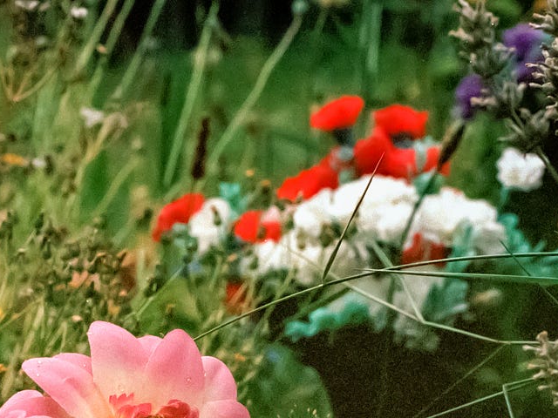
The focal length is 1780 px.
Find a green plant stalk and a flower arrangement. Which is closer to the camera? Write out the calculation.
Green plant stalk: pixel (257, 90), depth ≈ 156.5 cm
Flower arrangement: pixel (371, 226), depth ≈ 130.8 cm
Comparison: 130.8 < 156.5
Answer: flower arrangement
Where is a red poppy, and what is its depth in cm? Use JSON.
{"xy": [392, 158], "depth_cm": 144.4}
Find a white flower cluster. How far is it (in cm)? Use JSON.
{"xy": [370, 241], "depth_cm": 127.9}
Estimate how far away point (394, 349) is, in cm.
124.1
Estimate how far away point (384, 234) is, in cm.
130.0
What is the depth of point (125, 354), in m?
0.880
